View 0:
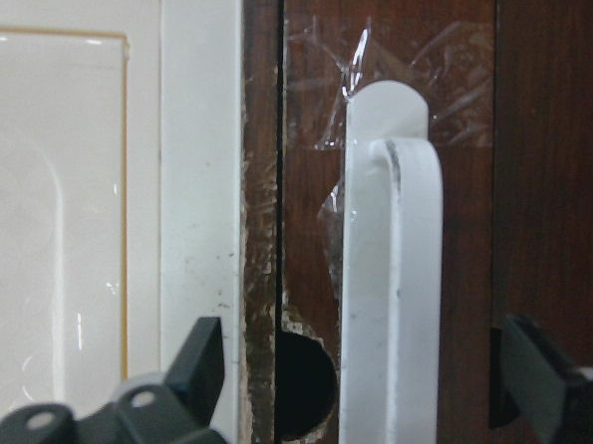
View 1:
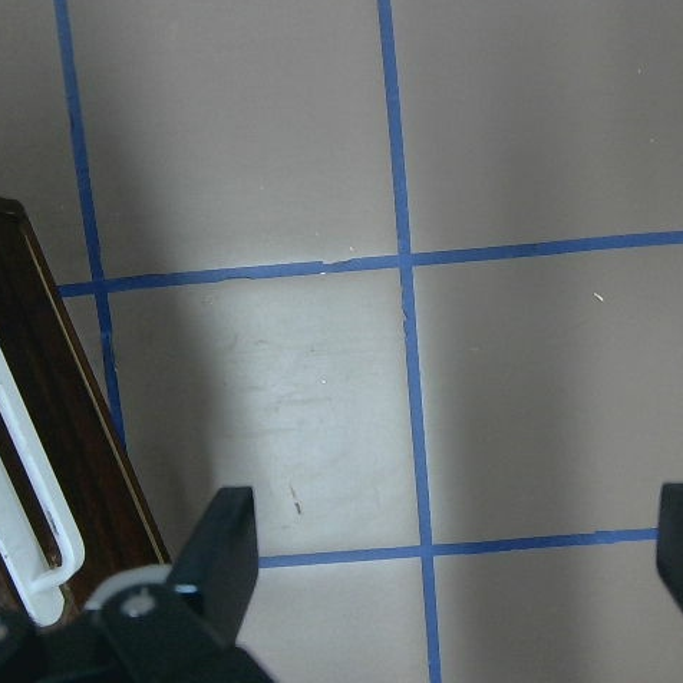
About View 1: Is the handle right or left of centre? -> left
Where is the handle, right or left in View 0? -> right
